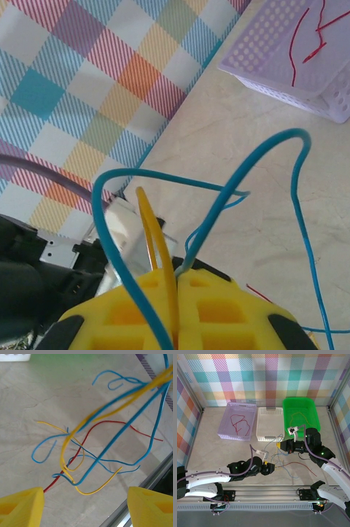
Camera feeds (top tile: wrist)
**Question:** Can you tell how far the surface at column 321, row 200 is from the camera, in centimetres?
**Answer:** approximately 36.4 cm

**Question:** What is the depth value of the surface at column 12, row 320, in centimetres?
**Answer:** approximately 17.6 cm

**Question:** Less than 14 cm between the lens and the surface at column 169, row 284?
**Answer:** yep

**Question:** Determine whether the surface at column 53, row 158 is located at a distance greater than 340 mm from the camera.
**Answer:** yep

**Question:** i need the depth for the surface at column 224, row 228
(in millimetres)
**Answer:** approximately 461 mm

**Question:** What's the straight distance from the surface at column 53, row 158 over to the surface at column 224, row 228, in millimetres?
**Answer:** approximately 478 mm

